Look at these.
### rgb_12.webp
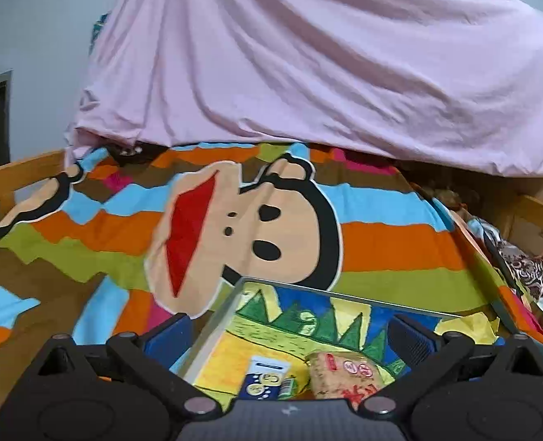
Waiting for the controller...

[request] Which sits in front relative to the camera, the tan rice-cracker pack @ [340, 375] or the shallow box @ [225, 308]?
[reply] the tan rice-cracker pack
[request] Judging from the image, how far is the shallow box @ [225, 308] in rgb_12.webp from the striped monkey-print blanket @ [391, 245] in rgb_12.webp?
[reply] 276 mm
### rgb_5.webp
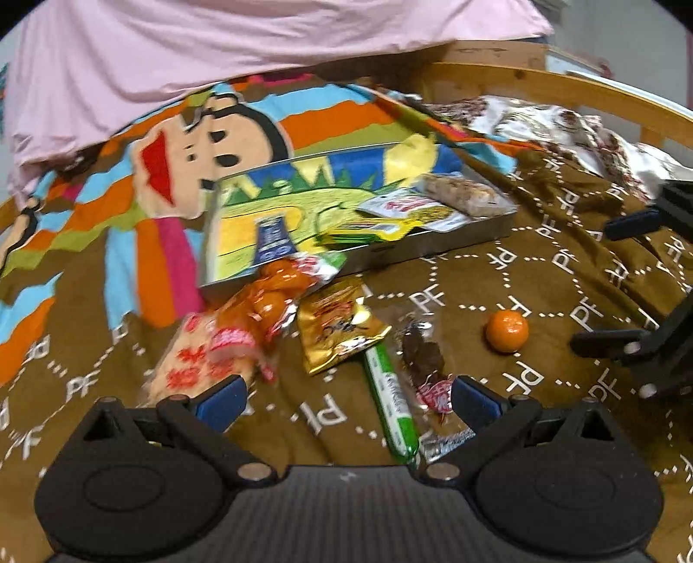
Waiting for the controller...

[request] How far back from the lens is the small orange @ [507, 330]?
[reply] 213 mm
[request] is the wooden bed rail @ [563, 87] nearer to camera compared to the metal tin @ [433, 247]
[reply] no
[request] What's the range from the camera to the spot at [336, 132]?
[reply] 531 mm
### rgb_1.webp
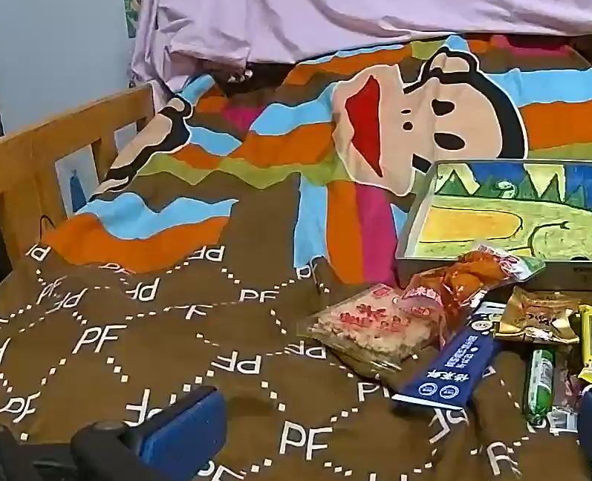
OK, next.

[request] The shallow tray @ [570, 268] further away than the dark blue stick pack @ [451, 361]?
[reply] yes
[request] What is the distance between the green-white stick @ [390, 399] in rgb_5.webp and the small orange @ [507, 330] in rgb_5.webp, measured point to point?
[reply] 101 mm
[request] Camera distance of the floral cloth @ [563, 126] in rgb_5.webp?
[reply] 411 mm
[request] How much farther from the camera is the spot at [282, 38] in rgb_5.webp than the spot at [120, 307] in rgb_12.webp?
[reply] 219 mm
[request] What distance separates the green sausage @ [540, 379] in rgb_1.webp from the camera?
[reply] 329 mm
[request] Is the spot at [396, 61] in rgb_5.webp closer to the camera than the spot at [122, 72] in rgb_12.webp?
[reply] no
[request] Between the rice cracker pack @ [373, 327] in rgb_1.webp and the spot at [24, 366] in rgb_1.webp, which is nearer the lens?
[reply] the spot at [24, 366] in rgb_1.webp
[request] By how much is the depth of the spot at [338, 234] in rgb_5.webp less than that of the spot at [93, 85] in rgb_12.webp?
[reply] 305 mm
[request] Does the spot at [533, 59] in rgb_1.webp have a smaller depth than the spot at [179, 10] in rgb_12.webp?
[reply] no
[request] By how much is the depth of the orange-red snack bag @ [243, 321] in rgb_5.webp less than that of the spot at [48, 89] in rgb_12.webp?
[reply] 642 mm
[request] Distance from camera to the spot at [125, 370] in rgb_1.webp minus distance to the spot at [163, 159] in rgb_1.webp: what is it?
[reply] -395 mm
